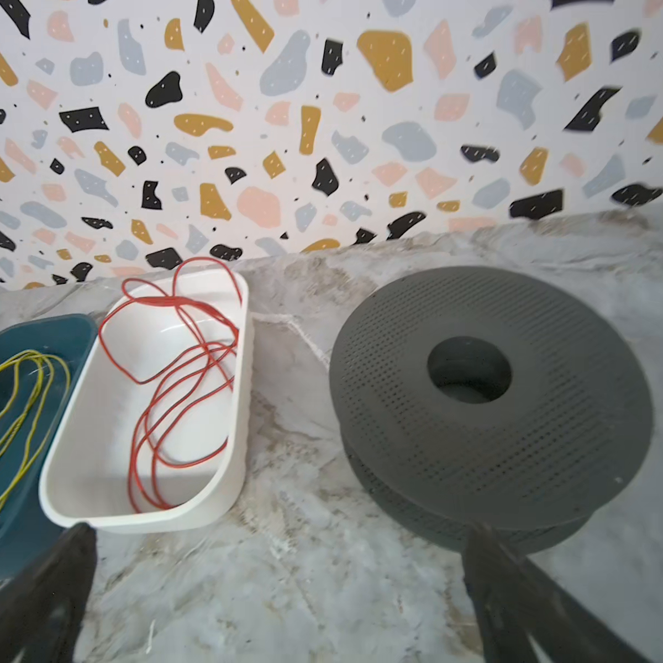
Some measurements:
Query: To come at the dark grey perforated spool from its side facing away from the gripper, should you approach it from its right or left, in the camera's view?
Options: left | right
Result: right
Query: Would shifting the gripper slightly leftward, as seen by the camera, bring it nearer to the dark grey perforated spool?
Options: no | yes
Result: no
